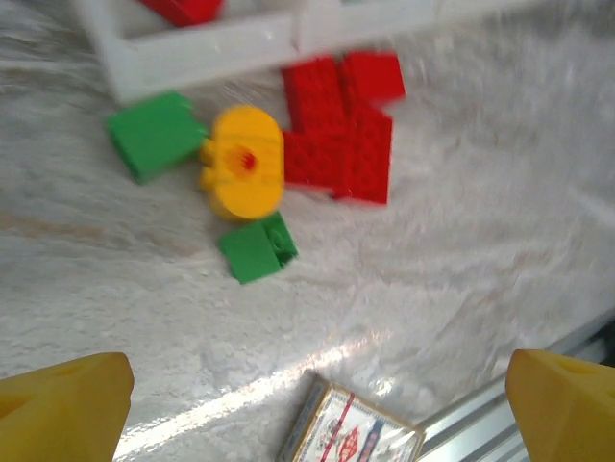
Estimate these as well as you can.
**Does a tool sliding straight from the card located at (351, 436) to the small green brick located at (257, 248) move toward the image's left edge?**
Yes

**If the arm on the image's left takes whichever of the two is further left, which does it take, the loose green brick located at (155, 133) or the card located at (351, 436)?**
The loose green brick

**Using the usual image convention with the origin at the top-left corner, which has a greater row index: the small green brick located at (257, 248) or the card located at (351, 436)?**
The card

